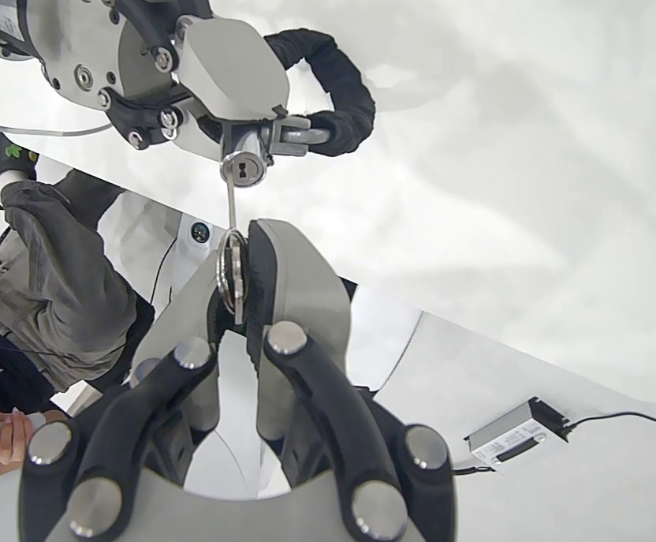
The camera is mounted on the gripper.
The point at (559, 244) vs the point at (426, 468), which is nearer the lens? The point at (426, 468)
Depth to the point at (134, 229), please. Give it in m. 1.216 metres
I'd like the distance from the camera to the point at (463, 269). Give it in m. 0.445 metres
Camera distance of the point at (145, 229) (m)? 1.203 metres
Give me the depth of the point at (368, 257). Give it in m. 0.463 metres
Report the depth value at the point at (481, 452). Give it in m. 1.324 metres
